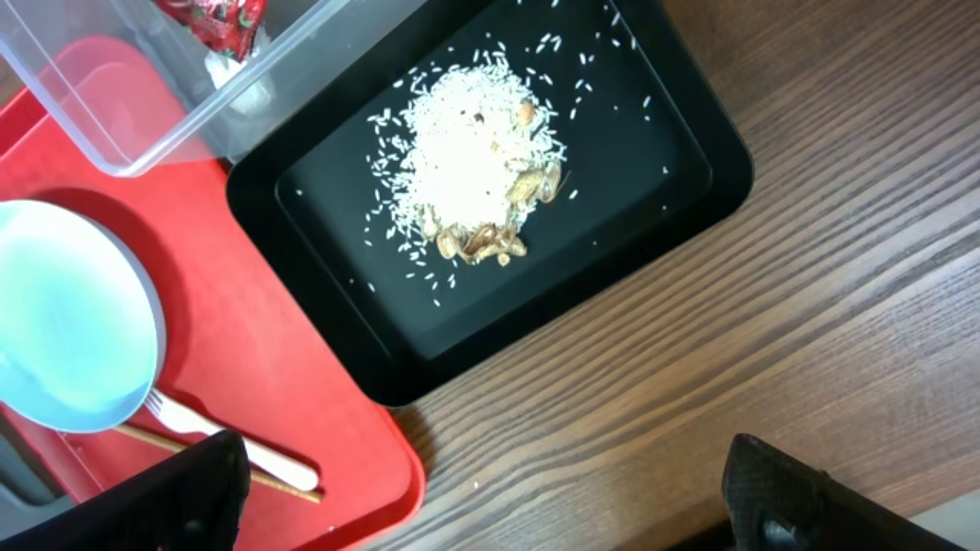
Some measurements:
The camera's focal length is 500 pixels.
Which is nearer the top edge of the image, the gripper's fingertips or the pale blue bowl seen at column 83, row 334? the pale blue bowl seen at column 83, row 334
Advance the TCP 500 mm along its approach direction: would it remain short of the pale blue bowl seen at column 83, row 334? no
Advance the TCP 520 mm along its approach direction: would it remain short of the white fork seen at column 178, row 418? no
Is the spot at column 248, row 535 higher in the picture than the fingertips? no
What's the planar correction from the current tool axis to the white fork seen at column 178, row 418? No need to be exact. 247 mm to the left, 197 mm down
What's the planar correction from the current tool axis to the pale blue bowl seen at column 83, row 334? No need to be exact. 319 mm to the left, 133 mm down
